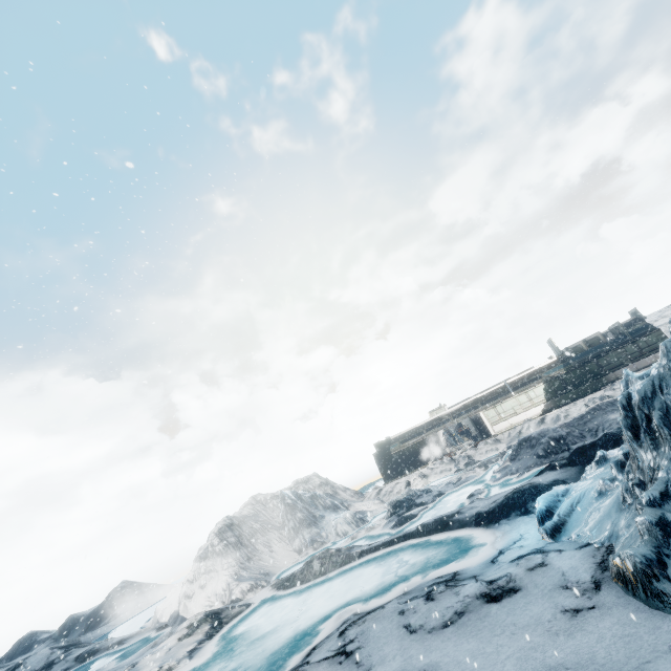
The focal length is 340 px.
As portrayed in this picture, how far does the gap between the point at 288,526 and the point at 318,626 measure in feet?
61.6

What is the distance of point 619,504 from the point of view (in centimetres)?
874

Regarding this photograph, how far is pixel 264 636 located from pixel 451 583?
9762 mm

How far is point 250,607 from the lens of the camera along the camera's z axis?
1909cm

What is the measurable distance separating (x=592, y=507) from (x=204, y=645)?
59.5 feet

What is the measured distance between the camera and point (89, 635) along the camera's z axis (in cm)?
3475

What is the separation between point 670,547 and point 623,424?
2828 mm

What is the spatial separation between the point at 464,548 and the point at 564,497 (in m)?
4.52

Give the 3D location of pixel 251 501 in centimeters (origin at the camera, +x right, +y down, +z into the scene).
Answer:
(-872, 1717, 3466)

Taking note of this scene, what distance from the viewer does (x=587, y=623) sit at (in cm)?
637

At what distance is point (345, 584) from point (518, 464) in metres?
12.9

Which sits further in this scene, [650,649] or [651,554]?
[651,554]

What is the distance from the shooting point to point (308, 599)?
16766mm

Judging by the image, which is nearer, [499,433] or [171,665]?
[171,665]

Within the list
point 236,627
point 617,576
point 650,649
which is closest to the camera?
point 650,649

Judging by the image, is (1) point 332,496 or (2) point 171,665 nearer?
(2) point 171,665

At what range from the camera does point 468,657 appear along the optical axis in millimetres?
6949

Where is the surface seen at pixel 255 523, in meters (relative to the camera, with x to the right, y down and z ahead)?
(-7.30, 17.13, 30.53)

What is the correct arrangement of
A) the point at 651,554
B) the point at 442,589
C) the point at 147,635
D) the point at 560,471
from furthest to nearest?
the point at 147,635 > the point at 560,471 > the point at 442,589 > the point at 651,554

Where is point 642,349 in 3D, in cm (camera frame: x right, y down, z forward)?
(2962, 137, 3241)

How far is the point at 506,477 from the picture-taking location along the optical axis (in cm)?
2102

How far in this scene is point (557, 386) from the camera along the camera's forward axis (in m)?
34.9

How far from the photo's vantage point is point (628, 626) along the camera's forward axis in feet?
19.4
